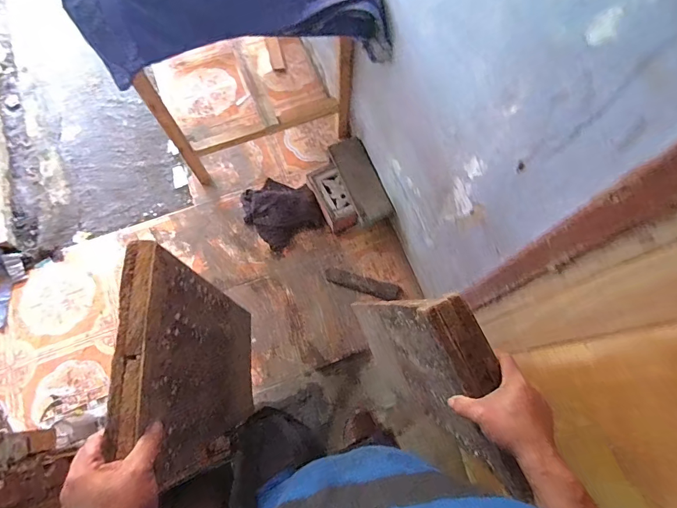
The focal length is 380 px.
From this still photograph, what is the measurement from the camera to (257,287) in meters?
1.503

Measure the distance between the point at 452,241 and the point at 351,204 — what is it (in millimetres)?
522

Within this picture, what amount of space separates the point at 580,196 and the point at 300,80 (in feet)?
5.115

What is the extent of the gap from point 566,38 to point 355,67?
856 mm

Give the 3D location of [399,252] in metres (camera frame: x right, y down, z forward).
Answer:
(0.239, -0.003, 1.525)

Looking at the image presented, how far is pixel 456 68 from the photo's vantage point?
0.794 m

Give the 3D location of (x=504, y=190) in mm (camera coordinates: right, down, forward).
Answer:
(328, -125, 778)

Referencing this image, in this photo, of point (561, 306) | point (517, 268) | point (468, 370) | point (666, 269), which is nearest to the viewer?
point (666, 269)

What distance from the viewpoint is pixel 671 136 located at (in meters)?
0.458

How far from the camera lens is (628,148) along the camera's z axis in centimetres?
51.3

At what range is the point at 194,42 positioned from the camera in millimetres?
980

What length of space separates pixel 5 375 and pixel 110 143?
1.068 metres

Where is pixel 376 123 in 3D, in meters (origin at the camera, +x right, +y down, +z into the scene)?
(0.128, -0.437, 1.312)

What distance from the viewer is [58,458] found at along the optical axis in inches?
19.39

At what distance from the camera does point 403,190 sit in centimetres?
130.4

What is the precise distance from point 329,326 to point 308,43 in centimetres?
130.8

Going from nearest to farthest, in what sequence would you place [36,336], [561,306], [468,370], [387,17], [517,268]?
[468,370]
[561,306]
[517,268]
[387,17]
[36,336]

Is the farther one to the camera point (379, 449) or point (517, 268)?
point (517, 268)

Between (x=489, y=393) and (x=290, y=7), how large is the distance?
1010 mm

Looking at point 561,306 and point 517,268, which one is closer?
point 561,306

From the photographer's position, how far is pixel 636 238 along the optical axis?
19.14 inches

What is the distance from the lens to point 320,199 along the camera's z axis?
1.534m

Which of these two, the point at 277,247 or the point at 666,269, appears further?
the point at 277,247
